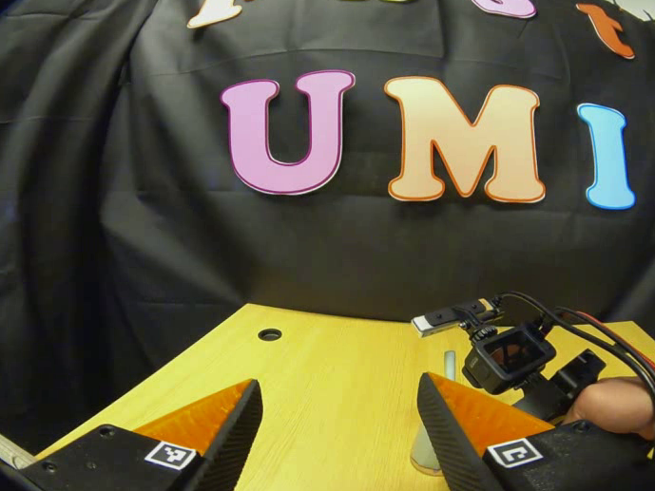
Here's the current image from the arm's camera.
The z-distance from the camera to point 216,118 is 61.8cm.
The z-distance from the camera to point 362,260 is 64.9cm.
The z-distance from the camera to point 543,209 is 52.5cm.
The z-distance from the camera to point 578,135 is 46.3cm.
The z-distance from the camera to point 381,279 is 65.0cm.
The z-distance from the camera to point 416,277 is 63.0cm.
